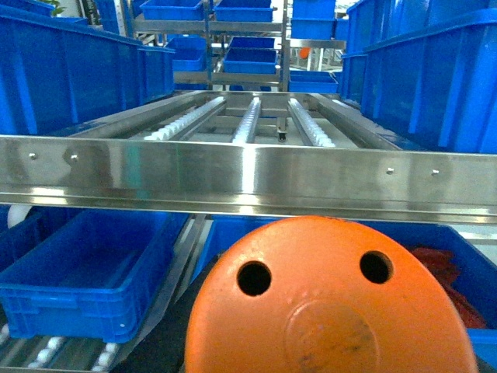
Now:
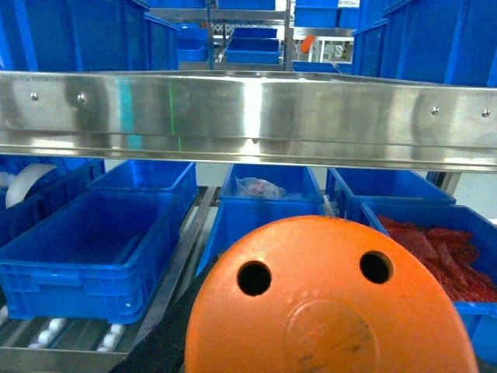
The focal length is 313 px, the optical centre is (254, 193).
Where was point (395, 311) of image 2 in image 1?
on the gripper
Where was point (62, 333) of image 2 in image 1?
[60, 352]
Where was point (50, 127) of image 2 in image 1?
[46, 182]
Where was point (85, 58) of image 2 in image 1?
[80, 104]
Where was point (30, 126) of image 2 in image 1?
[29, 181]
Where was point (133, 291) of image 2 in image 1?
[127, 312]
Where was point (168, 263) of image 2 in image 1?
[162, 280]
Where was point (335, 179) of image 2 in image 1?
hidden
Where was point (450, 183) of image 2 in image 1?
hidden
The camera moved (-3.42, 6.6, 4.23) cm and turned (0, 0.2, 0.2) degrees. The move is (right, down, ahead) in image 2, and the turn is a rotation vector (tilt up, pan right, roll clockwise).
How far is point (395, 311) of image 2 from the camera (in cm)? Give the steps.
Match in image 1: it moves with the camera, so can't triangulate
Depth ≈ 7.2 cm
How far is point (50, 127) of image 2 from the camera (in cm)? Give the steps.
Match in image 1: (46, 182)
Lens distortion: small
Corrected for the turn = (46, 182) rotated by (0, -0.2, -0.2) degrees = (44, 183)
Disparity in y = 183 − 127 = 56 px
Pixels from centre = 183 − 193 = -10 px
Depth = (focal length × move down − pixels from centre × move ahead) / disparity = (313 × 6.6 − (-10) × 4.23) / 56 = (2065.8 − (-42.3)) / 56 = 2108.1 / 56 = 37.6 cm
